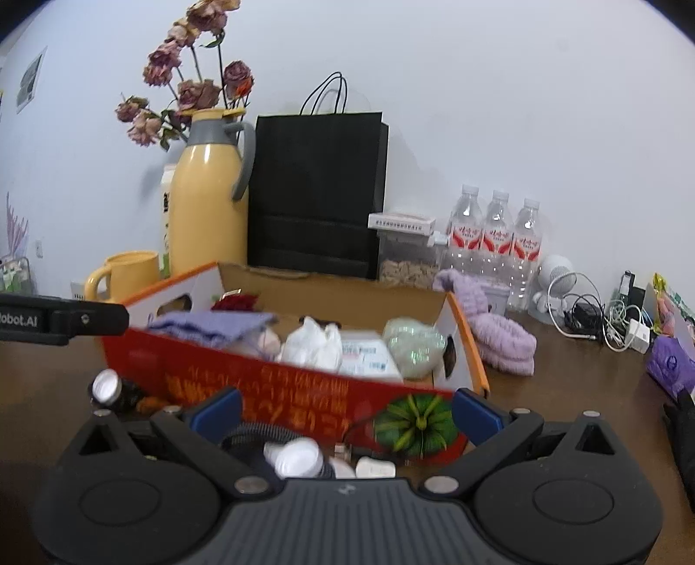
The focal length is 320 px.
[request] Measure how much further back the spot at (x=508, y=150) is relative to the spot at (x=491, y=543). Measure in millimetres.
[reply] 488 mm.
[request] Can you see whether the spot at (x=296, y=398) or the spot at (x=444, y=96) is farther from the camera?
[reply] The spot at (x=444, y=96).
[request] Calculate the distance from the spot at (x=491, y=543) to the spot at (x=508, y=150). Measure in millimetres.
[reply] 678 mm.
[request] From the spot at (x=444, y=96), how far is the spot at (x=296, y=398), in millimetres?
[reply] 627 mm.
